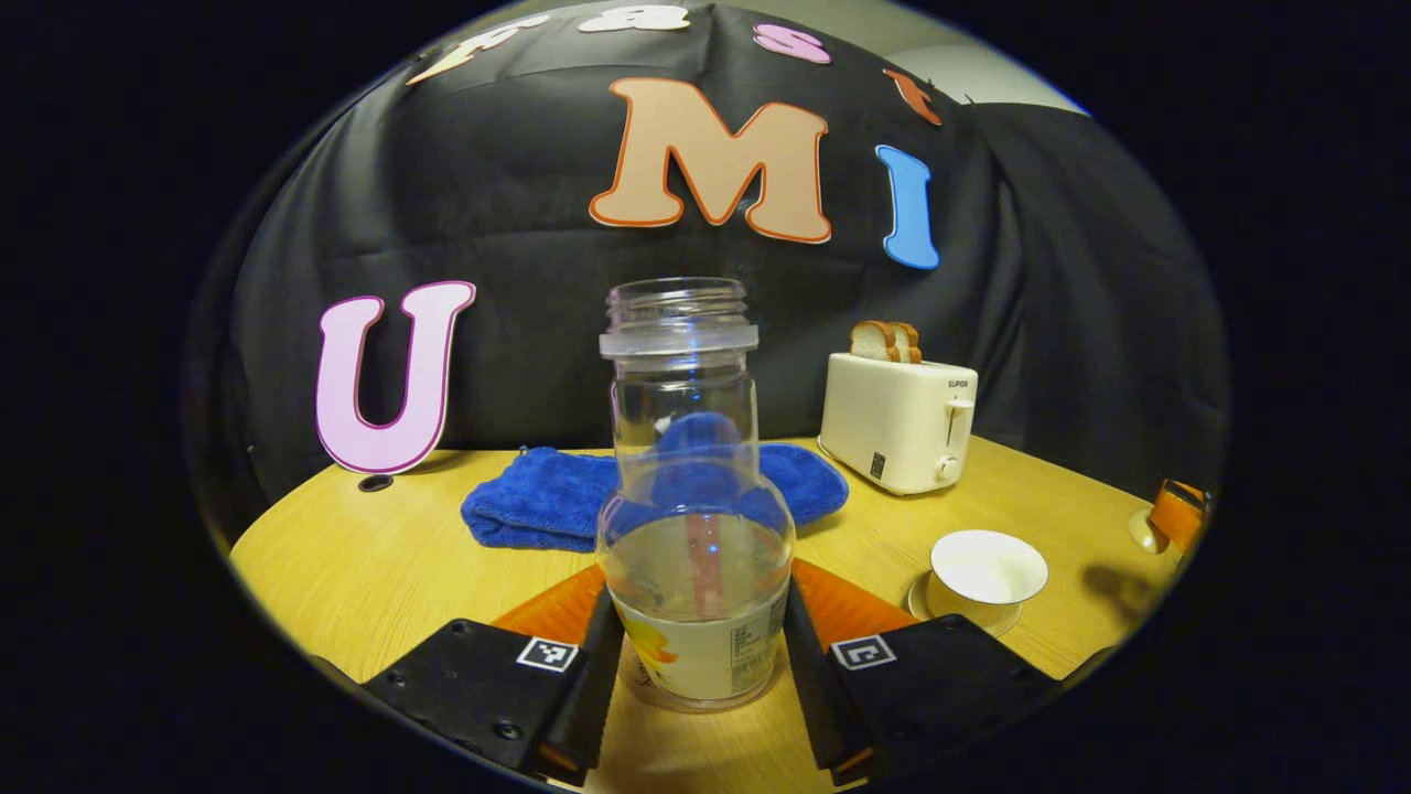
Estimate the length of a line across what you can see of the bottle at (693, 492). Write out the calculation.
Physical size ≈ 4.6 cm
Edge pixels: (615, 492), (778, 492)
Apparent size = 778 − 615 = 163 px
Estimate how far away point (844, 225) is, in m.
0.457
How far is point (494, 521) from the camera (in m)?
0.239
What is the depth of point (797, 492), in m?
0.284
